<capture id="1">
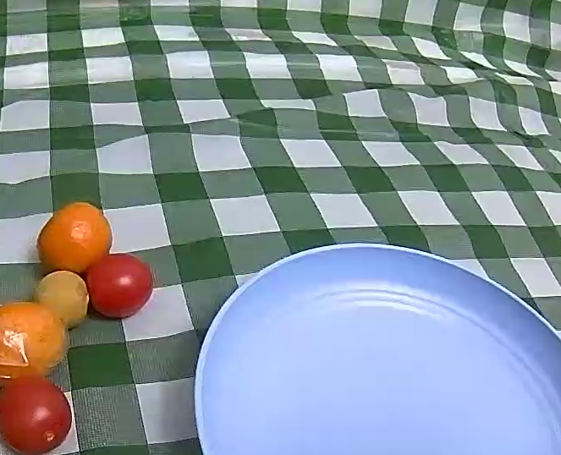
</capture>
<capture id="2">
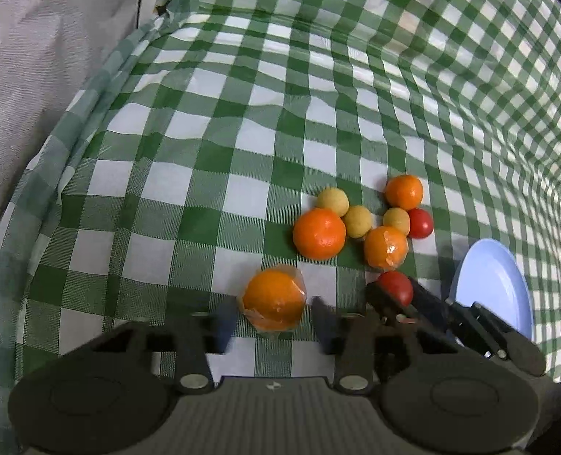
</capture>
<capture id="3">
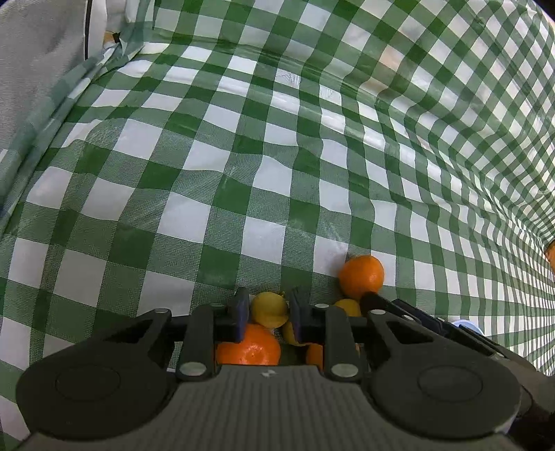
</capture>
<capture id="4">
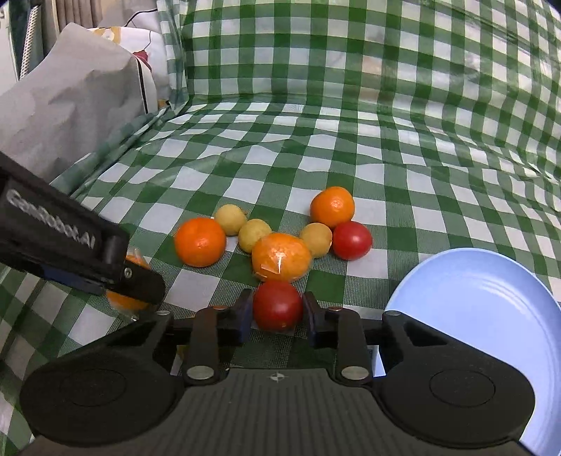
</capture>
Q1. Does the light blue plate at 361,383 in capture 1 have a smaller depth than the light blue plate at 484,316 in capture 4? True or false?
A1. false

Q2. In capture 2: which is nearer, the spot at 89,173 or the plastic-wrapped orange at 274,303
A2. the plastic-wrapped orange at 274,303

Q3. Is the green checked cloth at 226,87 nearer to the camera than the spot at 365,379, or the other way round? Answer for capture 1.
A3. the spot at 365,379

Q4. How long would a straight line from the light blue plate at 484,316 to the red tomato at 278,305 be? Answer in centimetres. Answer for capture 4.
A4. about 16.1 cm

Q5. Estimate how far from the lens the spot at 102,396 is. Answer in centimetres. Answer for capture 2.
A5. about 4.4 cm

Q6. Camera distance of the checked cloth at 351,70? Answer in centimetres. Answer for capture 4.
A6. about 36.4 cm

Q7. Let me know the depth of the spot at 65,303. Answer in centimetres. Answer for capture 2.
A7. about 13.2 cm

